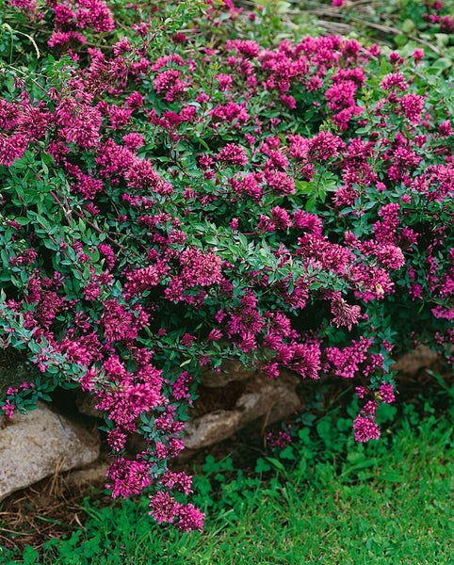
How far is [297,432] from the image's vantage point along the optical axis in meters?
3.40

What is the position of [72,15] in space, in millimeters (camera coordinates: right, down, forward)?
(-629, -1090, 2797)

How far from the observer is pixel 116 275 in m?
2.53

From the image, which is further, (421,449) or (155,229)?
(421,449)

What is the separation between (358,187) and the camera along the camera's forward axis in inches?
105

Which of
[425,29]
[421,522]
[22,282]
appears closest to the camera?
[22,282]

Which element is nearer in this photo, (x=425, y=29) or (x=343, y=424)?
(x=343, y=424)

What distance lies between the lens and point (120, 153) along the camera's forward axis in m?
2.49

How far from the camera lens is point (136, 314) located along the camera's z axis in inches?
93.7

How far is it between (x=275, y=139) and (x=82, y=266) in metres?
1.02

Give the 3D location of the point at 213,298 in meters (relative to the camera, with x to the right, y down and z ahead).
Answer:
(-0.05, 0.06, 2.49)

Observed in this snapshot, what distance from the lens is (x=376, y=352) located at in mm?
2936

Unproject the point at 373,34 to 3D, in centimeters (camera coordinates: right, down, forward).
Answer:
(93, -158, 436)

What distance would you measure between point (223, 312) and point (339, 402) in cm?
122

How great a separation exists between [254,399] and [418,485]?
0.84 meters

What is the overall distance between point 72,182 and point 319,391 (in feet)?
5.44

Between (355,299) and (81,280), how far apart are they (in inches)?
47.6

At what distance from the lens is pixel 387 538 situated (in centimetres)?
278

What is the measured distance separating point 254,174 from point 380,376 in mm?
1116

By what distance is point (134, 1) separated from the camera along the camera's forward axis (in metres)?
3.23

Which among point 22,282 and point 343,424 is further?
point 343,424

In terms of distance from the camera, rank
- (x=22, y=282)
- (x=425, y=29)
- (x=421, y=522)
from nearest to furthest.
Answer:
(x=22, y=282) < (x=421, y=522) < (x=425, y=29)

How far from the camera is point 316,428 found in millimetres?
3363
